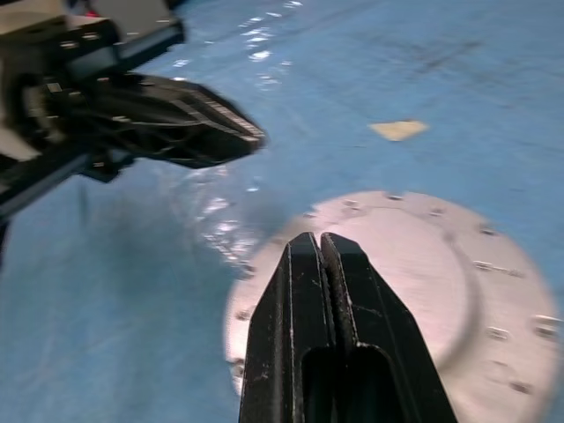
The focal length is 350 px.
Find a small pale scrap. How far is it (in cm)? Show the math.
Location: (402, 129)
Opposite edges: (378, 133), (428, 127)
Span in pixels = √((428 - 378)² + (133 - 127)²) = 50 px
True span ≈ 3.0 cm
Distance = focal length · true span / span in pixels = 350 · 3.0 / 50 = 21.0 cm
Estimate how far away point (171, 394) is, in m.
0.14
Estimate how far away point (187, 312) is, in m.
0.17
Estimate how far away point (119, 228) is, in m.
0.23
